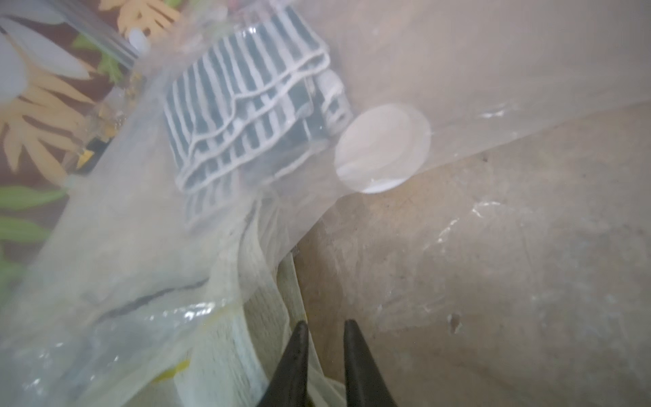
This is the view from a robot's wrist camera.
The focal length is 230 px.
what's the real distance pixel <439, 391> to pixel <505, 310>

4.8 centimetres.

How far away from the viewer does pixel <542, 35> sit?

14.0 centimetres.

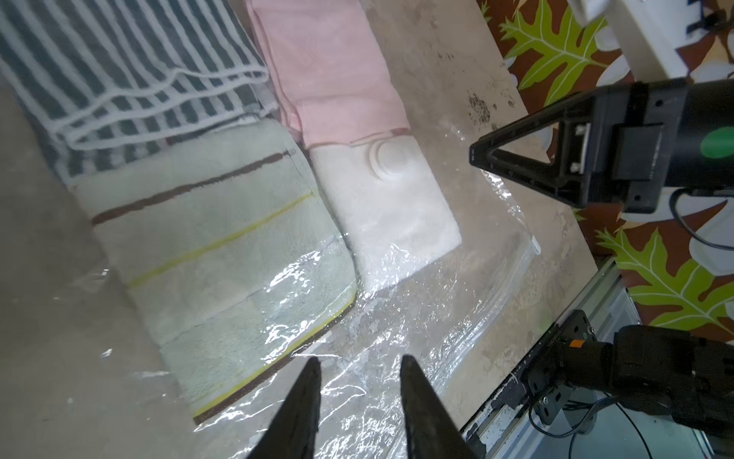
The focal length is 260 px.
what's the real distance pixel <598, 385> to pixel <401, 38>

57.0 centimetres.

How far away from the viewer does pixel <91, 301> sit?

19.7 centimetres.

